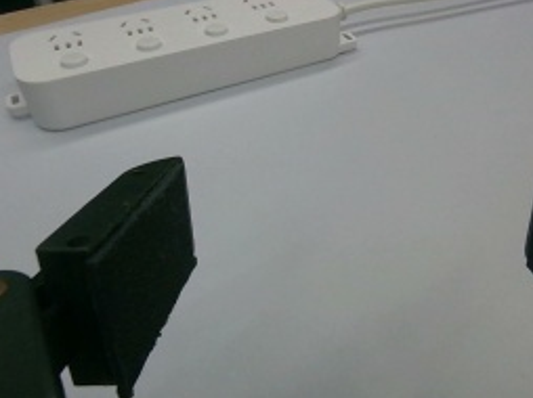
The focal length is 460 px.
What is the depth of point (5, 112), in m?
0.276
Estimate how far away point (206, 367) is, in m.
0.163
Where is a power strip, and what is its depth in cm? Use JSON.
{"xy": [177, 53], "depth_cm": 26.4}
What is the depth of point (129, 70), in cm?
25.6
